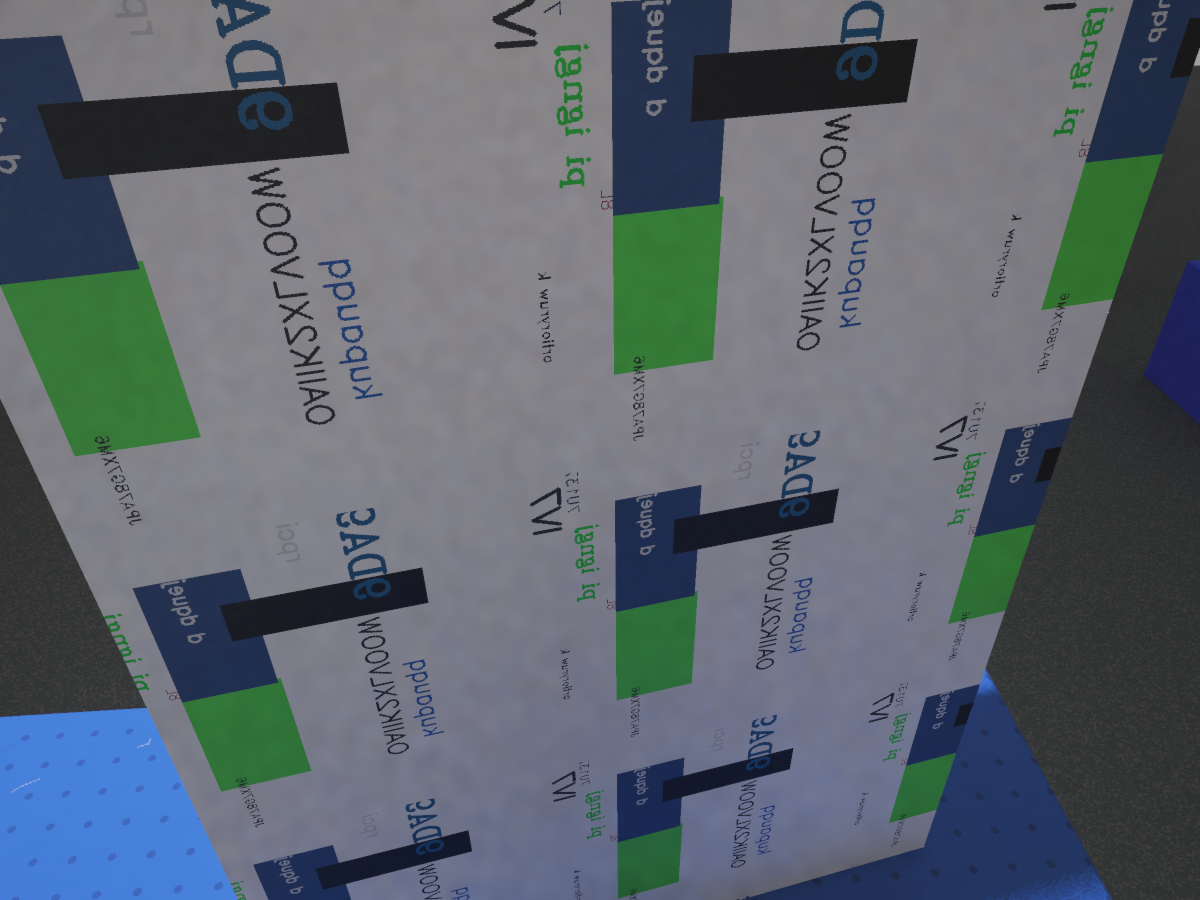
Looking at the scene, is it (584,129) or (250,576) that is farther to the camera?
(250,576)

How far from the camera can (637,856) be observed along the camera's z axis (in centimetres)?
25.4

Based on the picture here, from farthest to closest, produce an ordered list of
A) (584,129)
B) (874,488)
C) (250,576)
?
(874,488)
(250,576)
(584,129)

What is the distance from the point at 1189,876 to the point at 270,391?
124.9 cm

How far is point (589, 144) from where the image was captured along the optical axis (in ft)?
0.447

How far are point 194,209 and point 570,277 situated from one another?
0.057 metres

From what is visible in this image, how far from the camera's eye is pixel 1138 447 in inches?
67.82

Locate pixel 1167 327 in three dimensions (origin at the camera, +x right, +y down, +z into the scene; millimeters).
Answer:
(1192, -257, 1858)

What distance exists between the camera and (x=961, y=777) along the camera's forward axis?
1.052 feet

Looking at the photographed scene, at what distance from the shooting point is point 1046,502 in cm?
158.8

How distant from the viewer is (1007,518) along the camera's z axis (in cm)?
21.3

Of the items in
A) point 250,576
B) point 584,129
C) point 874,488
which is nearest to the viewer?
point 584,129

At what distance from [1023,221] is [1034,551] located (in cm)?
148.2

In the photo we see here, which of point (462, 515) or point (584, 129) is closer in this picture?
point (584, 129)

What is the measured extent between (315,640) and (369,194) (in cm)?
9.1

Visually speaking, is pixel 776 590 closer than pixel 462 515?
No

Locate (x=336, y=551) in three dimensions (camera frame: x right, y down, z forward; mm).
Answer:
(-49, 19, 166)

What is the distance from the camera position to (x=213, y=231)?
0.422 ft

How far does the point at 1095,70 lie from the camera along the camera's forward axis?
0.152 meters

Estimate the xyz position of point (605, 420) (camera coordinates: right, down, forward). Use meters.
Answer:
(0.001, -0.006, 0.166)

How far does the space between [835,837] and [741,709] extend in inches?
3.30

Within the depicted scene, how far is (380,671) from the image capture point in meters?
0.186

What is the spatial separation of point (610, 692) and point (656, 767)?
36mm
